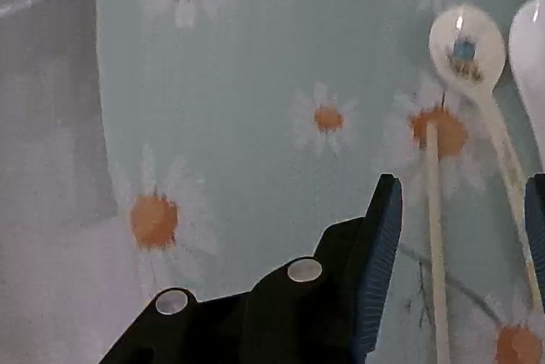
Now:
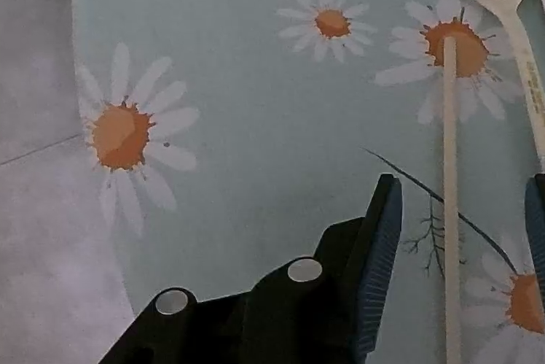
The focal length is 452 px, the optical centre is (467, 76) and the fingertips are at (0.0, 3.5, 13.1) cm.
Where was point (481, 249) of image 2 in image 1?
[468, 306]
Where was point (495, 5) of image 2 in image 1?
[472, 89]
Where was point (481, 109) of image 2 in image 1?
[463, 184]
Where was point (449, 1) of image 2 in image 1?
[431, 90]
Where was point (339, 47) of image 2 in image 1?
[335, 140]
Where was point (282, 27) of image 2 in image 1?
[285, 125]
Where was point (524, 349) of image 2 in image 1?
out of view
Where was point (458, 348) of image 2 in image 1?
out of view
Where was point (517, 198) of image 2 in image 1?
[500, 258]
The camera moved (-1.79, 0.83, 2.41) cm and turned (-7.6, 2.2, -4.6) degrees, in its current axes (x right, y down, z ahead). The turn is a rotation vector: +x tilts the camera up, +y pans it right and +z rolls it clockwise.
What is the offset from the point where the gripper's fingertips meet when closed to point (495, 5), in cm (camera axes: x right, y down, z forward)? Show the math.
Same point in image 1: (472, 89)
Lens distortion: small
With the camera's turn undone = (472, 89) rotated by (7.6, -2.2, 4.6) degrees = (456, 29)
Shift in x = 456 - 495 = -39 px
Pixels from centre = 456 - 467 = -11 px
Depth = (focal length * move right - pixels from centre * move ahead) / shift = (452 * (-1.79) - (-11) * 2.41) / (-39) = (-809.08 - (-26.51)) / (-39) = -782.57 / (-39) = 20.1 cm
Right of the camera = (x - centre x) * depth / focal length = (495 - 467) * 20.1 / 452 = 1.2 cm
Down from the camera = (y - centre y) * depth / focal length = (5 - 76) * 20.1 / 452 = -3.2 cm
From the fingertips = (right, down, depth) - fingertips = (1.2, -3.2, 20.1) - (0.0, 3.5, 13.1) = (1.2, -6.7, 7.0) cm
If I closed now, would that point be between the fingertips? no
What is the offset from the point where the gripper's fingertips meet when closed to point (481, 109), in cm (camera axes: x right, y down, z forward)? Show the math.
Same point in image 1: (463, 184)
Lens distortion: small
With the camera's turn undone = (463, 184) rotated by (7.6, -2.2, 4.6) degrees = (440, 121)
Shift in x = 440 - 481 = -41 px
Pixels from centre = 440 - 467 = -27 px
Depth = (focal length * move right - pixels from centre * move ahead) / shift = (452 * (-1.79) - (-27) * 2.41) / (-41) = (-809.08 - (-65.07)) / (-41) = -744.01 / (-41) = 18.1 cm
Right of the camera = (x - centre x) * depth / focal length = (481 - 467) * 18.1 / 452 = 0.6 cm
Down from the camera = (y - centre y) * depth / focal length = (109 - 76) * 18.1 / 452 = 1.3 cm
From the fingertips = (right, down, depth) - fingertips = (0.6, 1.3, 18.1) - (0.0, 3.5, 13.1) = (0.6, -2.2, 5.0) cm
If I closed now, would that point be between the fingertips? no
